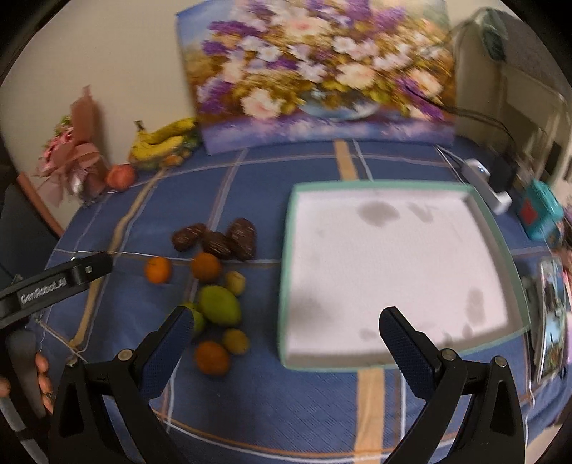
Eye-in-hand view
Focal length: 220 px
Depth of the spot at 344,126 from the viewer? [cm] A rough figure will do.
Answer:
Roughly 40 centimeters.
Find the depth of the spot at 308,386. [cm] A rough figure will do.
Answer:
18 centimeters, roughly.
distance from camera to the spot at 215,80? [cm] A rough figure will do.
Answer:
35 centimeters.
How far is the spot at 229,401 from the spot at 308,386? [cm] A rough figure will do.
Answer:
Approximately 8 centimeters.
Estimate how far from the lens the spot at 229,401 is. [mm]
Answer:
Close to 174 millimeters.
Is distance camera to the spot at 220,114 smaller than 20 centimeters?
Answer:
Nope.
